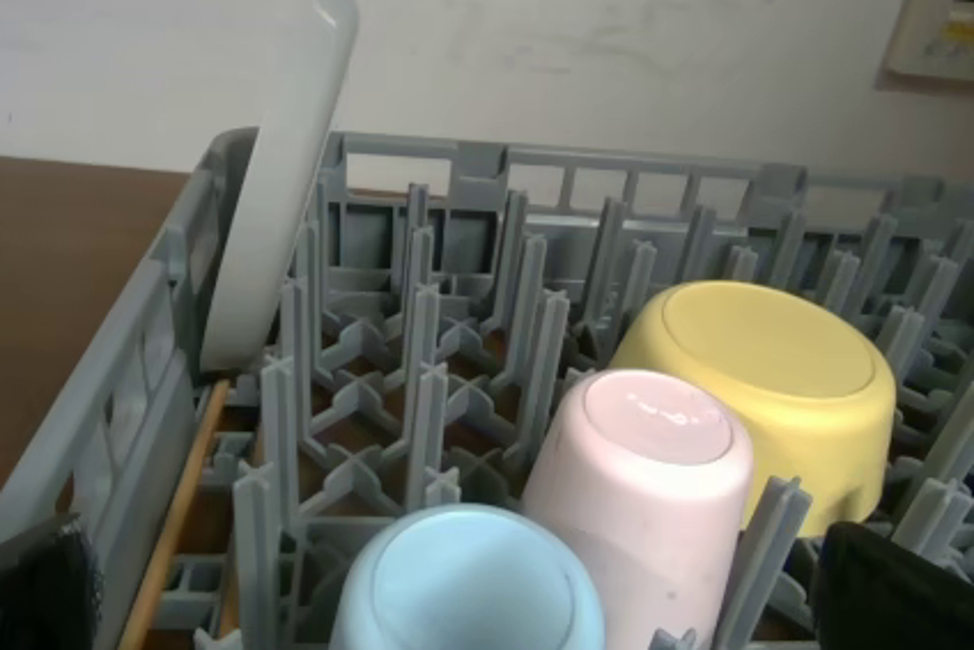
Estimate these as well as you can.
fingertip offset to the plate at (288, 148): 0.061 m to the left, 0.003 m up, 0.193 m forward
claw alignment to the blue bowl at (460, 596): 0.001 m to the right, 0.057 m down
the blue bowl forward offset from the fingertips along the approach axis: 0.046 m
